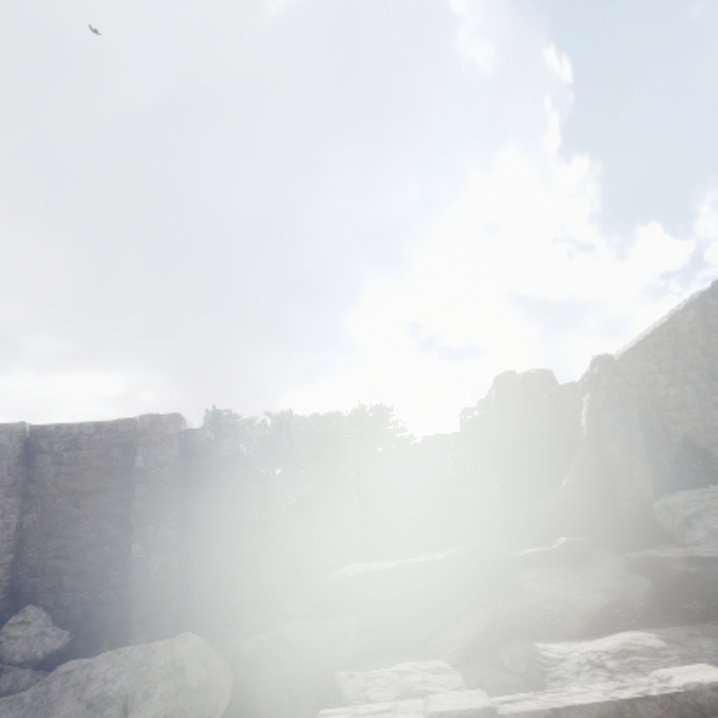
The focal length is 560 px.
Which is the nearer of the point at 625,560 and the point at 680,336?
the point at 625,560

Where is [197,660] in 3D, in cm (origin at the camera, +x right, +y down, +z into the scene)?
(-340, 653, 1183)

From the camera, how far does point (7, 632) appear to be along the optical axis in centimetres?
1489

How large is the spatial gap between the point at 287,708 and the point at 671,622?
8976mm

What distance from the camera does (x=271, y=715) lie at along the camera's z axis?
436 inches

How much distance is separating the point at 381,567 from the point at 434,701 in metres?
8.44

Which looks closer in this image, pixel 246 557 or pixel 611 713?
pixel 611 713

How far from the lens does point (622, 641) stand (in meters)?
10.0

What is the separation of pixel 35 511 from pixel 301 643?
1046cm

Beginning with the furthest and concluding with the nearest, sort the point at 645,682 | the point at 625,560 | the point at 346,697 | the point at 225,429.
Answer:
the point at 225,429, the point at 625,560, the point at 346,697, the point at 645,682

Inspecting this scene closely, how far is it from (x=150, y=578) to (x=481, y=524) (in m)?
10.2

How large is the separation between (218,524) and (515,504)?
39.2 feet

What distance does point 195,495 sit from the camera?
17987 millimetres

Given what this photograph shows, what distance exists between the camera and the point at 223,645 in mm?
12740

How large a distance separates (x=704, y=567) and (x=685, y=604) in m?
1.03

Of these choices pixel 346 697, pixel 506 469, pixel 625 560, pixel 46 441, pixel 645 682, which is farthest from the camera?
pixel 506 469

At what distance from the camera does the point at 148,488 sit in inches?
702

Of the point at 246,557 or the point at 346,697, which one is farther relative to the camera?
the point at 246,557

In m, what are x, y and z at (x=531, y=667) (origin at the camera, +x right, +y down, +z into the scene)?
(3.29, 5.93, 9.79)

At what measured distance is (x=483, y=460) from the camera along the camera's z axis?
58.7ft

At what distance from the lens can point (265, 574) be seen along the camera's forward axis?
17088mm

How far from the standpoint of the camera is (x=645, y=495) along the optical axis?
56.8 ft

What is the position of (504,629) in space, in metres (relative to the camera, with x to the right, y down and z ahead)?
(3.53, 6.57, 12.55)
